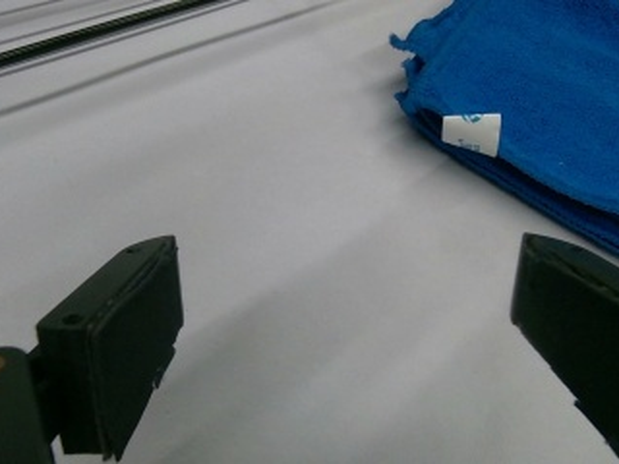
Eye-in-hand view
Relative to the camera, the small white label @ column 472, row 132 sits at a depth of 6 inches.
